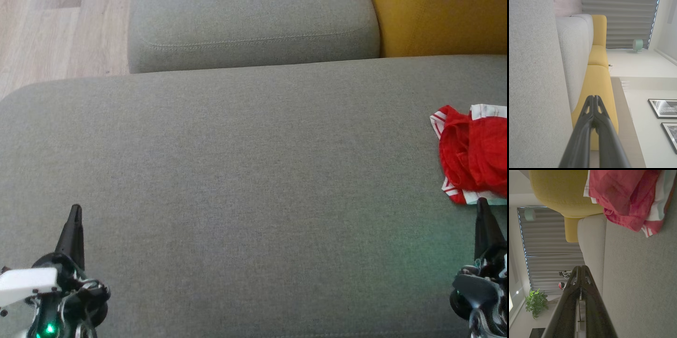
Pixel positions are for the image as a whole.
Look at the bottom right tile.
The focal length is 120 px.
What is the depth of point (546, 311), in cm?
354.6
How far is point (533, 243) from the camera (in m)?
3.823
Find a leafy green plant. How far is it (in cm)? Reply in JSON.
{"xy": [535, 302], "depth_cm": 349.2}
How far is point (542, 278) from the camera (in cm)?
416.8
